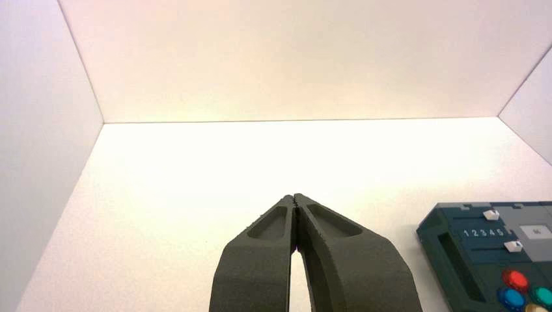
The range from the camera to the spot at pixel column 454, row 27 is 64.4 cm.
The vector from the spot at pixel column 347, row 125 to the spot at pixel column 510, row 89 has a length of 48.4 cm.
The spot at pixel column 66, row 19 is at a depth of 53.2 cm.
Comparing how far the spot at pixel column 92, row 123 and the spot at pixel column 347, row 125 are from the camera, the nearer is the spot at pixel column 92, row 123.
Comparing the spot at pixel column 176, row 73 and the spot at pixel column 114, row 251, the smaller distance from the camera belongs to the spot at pixel column 114, row 251.
